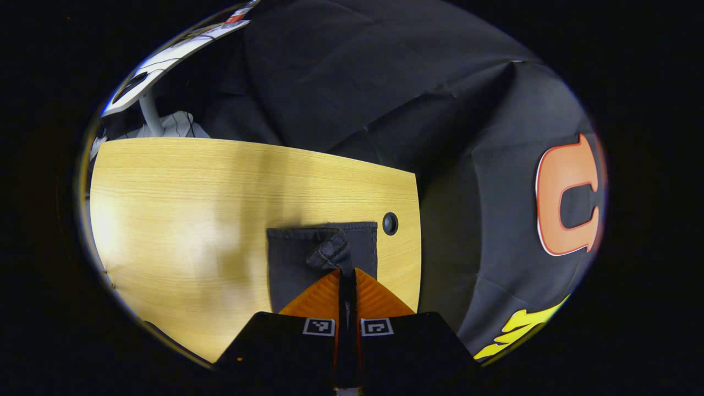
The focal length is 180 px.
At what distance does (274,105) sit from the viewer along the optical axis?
0.570 m

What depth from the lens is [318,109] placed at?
1.843ft

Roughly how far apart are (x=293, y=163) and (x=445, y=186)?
41.7cm

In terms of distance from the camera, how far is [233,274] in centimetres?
18.7

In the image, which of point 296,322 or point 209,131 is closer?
point 296,322

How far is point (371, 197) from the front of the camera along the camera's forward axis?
1.239ft

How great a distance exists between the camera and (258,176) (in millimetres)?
230

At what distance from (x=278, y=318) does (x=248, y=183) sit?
8.36 inches

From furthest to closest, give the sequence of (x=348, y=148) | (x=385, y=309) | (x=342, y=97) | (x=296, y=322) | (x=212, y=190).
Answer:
(x=348, y=148) → (x=342, y=97) → (x=212, y=190) → (x=385, y=309) → (x=296, y=322)

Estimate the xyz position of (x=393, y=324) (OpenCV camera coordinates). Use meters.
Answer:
(0.020, 0.066, 0.062)

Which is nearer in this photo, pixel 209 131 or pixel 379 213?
pixel 379 213

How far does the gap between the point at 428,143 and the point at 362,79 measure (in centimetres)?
32.3

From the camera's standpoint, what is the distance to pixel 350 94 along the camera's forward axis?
0.486 metres

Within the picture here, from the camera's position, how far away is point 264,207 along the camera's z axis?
0.233 metres

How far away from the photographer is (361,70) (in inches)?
15.70

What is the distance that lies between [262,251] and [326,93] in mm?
580

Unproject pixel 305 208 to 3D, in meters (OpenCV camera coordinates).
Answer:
(-0.073, 0.012, 0.276)

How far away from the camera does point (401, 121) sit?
54.3 centimetres

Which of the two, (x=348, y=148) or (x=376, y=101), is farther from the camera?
(x=348, y=148)

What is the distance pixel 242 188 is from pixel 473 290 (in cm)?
61.6

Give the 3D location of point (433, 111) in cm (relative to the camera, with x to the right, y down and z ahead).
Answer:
(26.6, -33.0, 45.8)

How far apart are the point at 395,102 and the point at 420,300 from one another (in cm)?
76.4

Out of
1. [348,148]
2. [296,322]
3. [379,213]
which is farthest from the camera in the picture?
[348,148]
